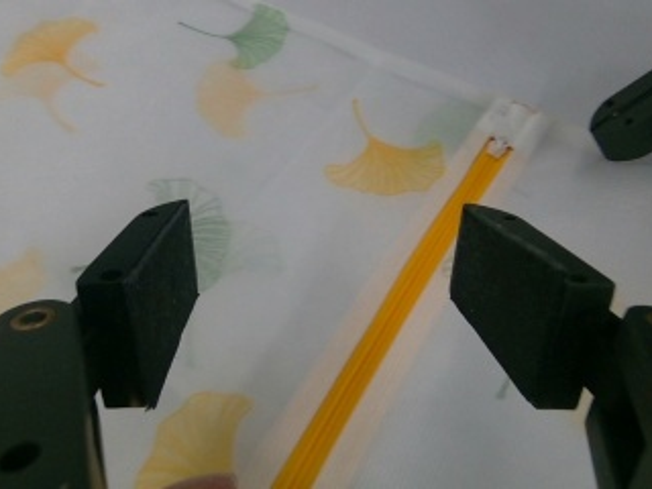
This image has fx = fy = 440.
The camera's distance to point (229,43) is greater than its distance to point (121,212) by 6.0 centimetres.
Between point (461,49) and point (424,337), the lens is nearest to point (424,337).
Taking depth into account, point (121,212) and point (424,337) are 12.9 centimetres apart.
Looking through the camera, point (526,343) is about 8.5 centimetres away.
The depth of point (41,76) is 21.7 centimetres.
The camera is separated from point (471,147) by 20.5 centimetres.
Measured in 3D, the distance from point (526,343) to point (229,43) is 21.8 centimetres.
